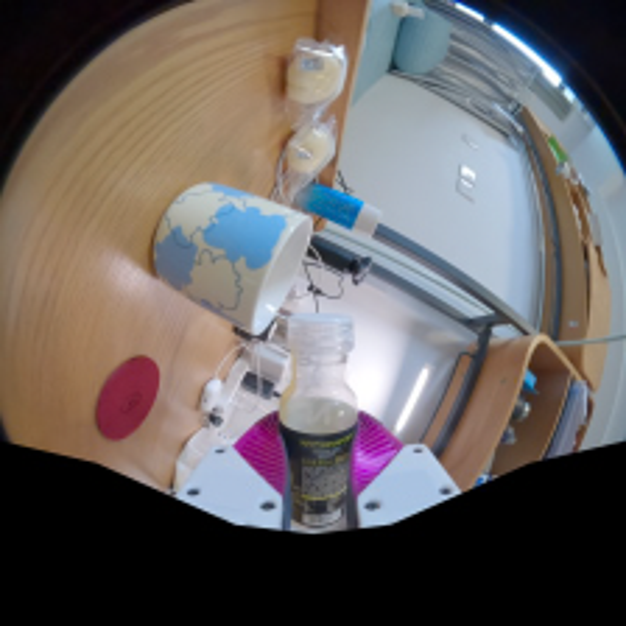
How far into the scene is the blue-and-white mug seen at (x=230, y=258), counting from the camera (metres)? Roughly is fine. 0.11 m.
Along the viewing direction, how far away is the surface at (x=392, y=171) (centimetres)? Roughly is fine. 67 cm.
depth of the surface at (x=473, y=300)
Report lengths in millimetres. 600 mm.
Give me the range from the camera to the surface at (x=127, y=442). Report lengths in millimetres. 154 mm.
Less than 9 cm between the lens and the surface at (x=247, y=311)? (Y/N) N.
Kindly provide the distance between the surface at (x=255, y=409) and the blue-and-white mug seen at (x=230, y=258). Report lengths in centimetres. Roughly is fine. 53 cm.
